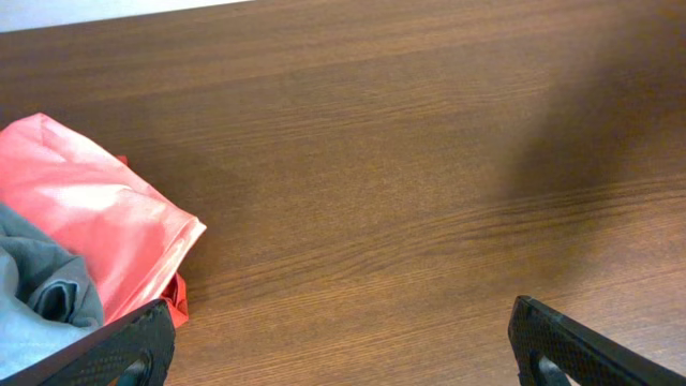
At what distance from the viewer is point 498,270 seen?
0.349 meters

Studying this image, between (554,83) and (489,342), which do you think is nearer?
(489,342)

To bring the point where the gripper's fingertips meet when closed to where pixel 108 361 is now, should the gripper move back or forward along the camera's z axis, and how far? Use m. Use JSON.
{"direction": "back", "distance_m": 0.025}

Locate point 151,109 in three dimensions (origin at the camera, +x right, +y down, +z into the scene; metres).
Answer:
(-0.235, -0.102, 0.421)

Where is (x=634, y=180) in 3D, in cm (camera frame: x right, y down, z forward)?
(33.4, -1.5, 39.7)

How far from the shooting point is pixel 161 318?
0.294 feet

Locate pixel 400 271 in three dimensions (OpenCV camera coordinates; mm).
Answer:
(55, 77, 346)

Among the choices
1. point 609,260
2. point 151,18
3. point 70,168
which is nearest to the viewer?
point 70,168

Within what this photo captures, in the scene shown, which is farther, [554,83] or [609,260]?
[554,83]

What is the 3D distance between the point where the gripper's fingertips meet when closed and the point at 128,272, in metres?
0.241

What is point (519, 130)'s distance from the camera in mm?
423

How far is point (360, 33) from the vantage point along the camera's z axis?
0.485 meters

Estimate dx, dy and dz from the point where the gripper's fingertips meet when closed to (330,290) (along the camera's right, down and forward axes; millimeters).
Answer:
(-12, 59, 241)

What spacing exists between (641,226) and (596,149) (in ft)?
0.328

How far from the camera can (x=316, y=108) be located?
428 millimetres

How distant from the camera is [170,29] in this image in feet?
1.569

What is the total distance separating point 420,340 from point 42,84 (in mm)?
539

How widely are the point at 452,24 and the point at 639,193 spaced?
32.1 cm

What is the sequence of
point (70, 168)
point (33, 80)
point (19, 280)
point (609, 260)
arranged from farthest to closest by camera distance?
point (33, 80) > point (609, 260) > point (70, 168) > point (19, 280)

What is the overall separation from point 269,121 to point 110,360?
0.370 meters

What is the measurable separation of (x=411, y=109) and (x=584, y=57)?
27.0 cm

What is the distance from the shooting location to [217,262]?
1.129 ft

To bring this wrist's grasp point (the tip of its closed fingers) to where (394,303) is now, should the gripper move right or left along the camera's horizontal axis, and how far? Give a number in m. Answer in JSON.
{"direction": "right", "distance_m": 0.049}

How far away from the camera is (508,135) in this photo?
1.377 feet

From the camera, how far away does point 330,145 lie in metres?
0.407

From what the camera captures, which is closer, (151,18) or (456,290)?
(456,290)

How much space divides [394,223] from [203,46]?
1.146 ft
